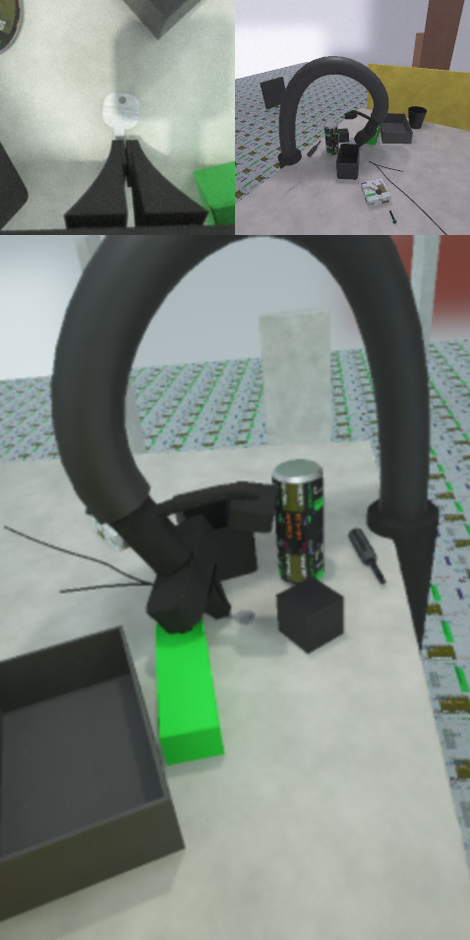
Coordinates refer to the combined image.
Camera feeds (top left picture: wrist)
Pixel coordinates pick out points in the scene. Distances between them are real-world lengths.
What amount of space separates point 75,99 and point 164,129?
53 millimetres

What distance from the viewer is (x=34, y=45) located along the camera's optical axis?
127 mm

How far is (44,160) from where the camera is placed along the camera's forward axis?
0.458ft

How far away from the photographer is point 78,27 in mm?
122

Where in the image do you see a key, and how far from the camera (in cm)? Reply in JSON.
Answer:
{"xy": [121, 112], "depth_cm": 12.5}

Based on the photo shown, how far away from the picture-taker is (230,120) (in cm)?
12.2

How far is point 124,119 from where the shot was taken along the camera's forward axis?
12.6 centimetres

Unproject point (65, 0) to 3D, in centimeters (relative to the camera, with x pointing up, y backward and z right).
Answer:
(6.3, -12.0, -2.8)

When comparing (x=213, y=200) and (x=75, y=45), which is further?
(x=75, y=45)

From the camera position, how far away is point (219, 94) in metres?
0.121

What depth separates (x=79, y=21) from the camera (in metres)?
0.122

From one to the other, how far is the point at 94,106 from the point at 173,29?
0.059 meters

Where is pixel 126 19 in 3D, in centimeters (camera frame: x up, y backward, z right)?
(5.1, -11.9, 0.5)

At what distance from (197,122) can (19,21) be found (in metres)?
0.111

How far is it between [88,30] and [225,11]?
70mm

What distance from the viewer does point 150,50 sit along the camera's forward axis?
120 millimetres
